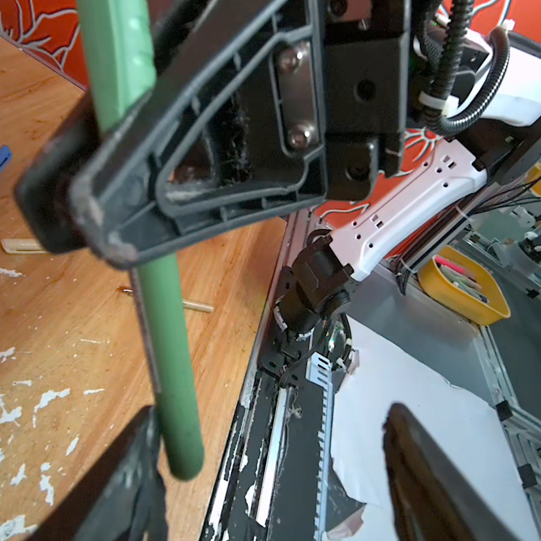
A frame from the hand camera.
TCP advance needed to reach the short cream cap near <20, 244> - 0.295 meters
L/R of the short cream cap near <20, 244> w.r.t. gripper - Left
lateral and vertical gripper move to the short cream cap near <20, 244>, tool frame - 0.283 meters left; 0.121 meters down
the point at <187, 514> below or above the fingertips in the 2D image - Below
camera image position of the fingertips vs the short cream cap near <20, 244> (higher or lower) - Lower
